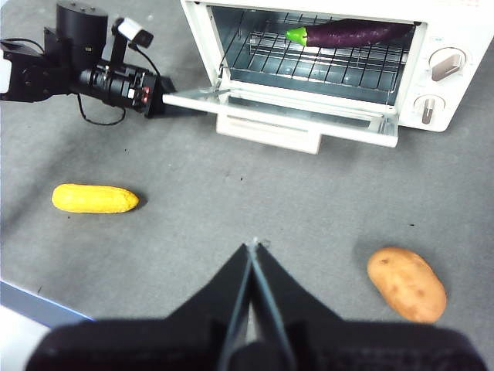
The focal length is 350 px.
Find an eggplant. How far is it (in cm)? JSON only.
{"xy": [351, 32], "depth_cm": 50.2}
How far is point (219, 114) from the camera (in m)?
0.486
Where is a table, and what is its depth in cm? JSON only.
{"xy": [232, 209], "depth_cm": 51.5}
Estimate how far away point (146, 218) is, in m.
0.531
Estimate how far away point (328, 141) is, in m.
0.544
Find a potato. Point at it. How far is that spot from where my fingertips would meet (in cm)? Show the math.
Where the fingertips would meet: at (252, 251), depth ≈ 13.4 cm
Potato: at (407, 284), depth ≈ 38.0 cm
Forward = object depth − fingertip depth = 38.0 − 13.4 = 24.6 cm
Right of the fingertips ≈ 16.7 cm
Down from the fingertips ≈ 8.2 cm
Distance = √(forward² + right² + down²) = √(24.6² + 16.7² + 8.2²) = 30.8 cm
